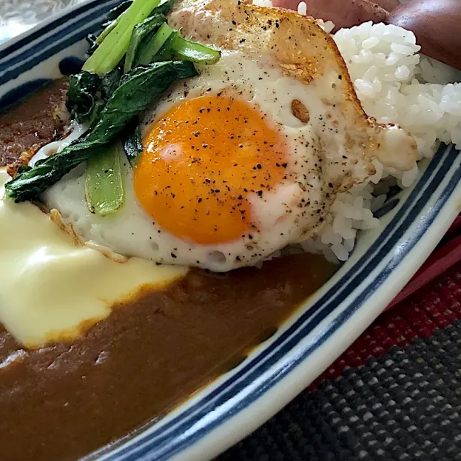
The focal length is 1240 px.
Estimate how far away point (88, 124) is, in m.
0.45
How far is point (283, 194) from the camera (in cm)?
40.7
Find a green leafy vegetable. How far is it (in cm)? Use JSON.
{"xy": [103, 125], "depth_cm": 44.2}
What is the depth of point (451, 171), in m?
0.41
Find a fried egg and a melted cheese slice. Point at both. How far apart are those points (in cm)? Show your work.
Fried egg: at (239, 144), depth ~ 41.5 cm
Melted cheese slice: at (35, 263), depth ~ 40.6 cm
Gap across the image ~ 7.8 cm
Depth gap = 41.5 - 40.6 = 0.9 cm
Straight-line distance = sqrt(gap across the image**2 + depth gap**2) = sqrt(7.8**2 + 0.9**2) = 7.9 cm
